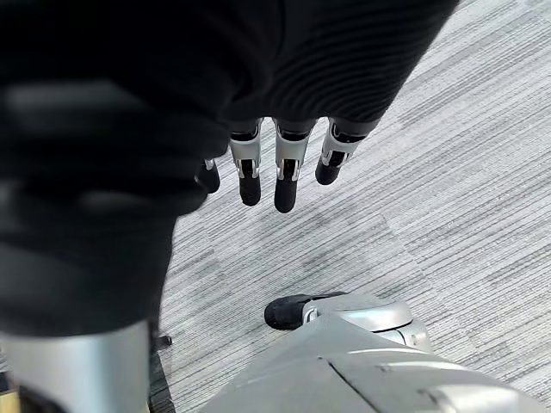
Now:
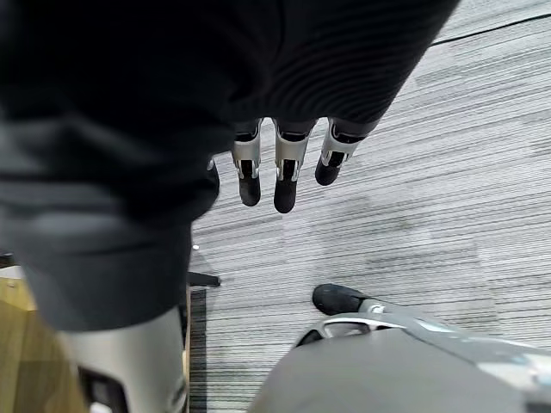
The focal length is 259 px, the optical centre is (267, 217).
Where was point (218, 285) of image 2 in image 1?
[169, 344]
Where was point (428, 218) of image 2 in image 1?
[339, 208]
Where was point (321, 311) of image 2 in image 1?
[277, 328]
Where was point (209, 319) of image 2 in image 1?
[171, 384]
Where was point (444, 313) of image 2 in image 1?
[381, 287]
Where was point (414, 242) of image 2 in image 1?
[336, 232]
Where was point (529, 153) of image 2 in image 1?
[399, 127]
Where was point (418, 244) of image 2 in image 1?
[340, 234]
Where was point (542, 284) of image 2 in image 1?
[447, 233]
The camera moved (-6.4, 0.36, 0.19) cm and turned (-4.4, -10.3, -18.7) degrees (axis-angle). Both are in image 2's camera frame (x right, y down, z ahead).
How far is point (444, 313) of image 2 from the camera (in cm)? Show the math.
Same point in image 1: (381, 287)
Lens distortion: small
With the camera's turn undone = (381, 287) rotated by (4.4, 10.3, 18.7) degrees = (409, 314)
Parallax in x = 409 - 444 = -35 px
Pixels from centre = 409 - 267 = 142 px
Depth = (focal length * move right - pixels from centre * move ahead) / parallax = (259 * (-6.4) - 142 * 0.19) / (-35) = (-1657.6 - 26.98) / (-35) = -1684.58 / (-35) = 48.1 cm
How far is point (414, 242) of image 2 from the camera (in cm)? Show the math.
Same point in image 1: (336, 232)
Lens distortion: small
With the camera's turn undone = (336, 232) rotated by (4.4, 10.3, 18.7) degrees = (382, 243)
Parallax in x = 382 - 414 = -32 px
Pixels from centre = 382 - 267 = 115 px
Depth = (focal length * move right - pixels from centre * move ahead) / parallax = (259 * (-6.4) - 115 * 0.19) / (-32) = (-1657.6 - 21.85) / (-32) = -1679.45 / (-32) = 52.5 cm
